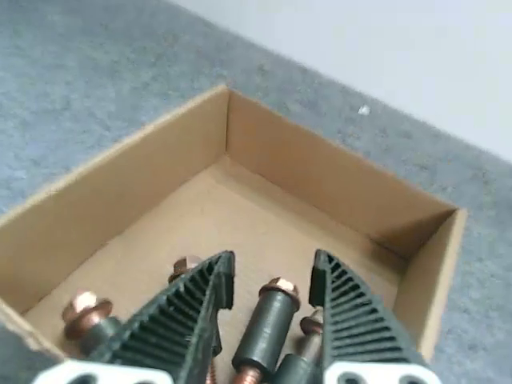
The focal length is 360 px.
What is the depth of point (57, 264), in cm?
15.8
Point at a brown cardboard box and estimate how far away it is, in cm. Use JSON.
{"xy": [222, 175], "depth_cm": 23.4}
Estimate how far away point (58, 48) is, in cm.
30.9
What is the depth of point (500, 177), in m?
0.29
